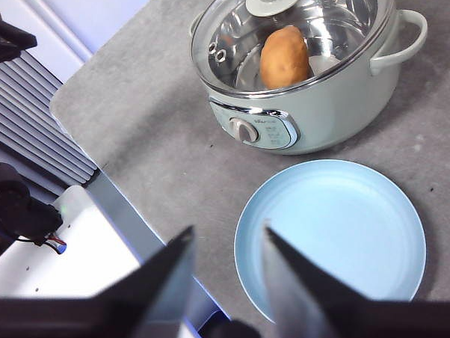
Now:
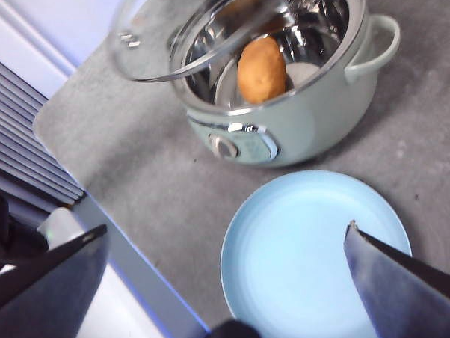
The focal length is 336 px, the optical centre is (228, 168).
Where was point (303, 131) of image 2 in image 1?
[325, 118]
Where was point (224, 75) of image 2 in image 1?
[246, 62]
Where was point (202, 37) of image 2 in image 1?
[229, 22]
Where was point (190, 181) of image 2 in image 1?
[206, 165]
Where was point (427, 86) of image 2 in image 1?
[447, 83]
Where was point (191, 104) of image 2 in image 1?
[214, 86]
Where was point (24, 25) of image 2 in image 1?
[43, 7]
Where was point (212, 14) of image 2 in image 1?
[240, 0]
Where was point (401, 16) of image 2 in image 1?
[425, 14]
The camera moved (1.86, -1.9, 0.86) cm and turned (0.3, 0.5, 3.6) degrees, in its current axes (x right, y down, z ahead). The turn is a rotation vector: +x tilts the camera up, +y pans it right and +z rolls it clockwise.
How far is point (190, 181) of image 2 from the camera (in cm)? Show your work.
Match in image 1: (206, 165)
Lens distortion: small
Corrected for the turn = (206, 165) rotated by (-0.3, -0.5, -3.6) degrees = (203, 168)
Shift in x = 203 - 190 = 13 px
Pixels from centre = 203 - 228 = -25 px
Depth = (focal length * move right - pixels from centre * move ahead) / shift = (336 * 1.86 - (-25) * 0.86) / 13 = (624.96 - (-21.5)) / 13 = 646.46 / 13 = 49.7 cm
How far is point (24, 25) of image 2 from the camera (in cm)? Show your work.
Match in image 1: (43, 7)
Lens distortion: small
Corrected for the turn = (43, 7) rotated by (-0.3, -0.5, -3.6) degrees = (30, 20)
Shift in x = 30 - 24 = 6 px, too small to triangulate
Depth by eye: about 125.0 cm
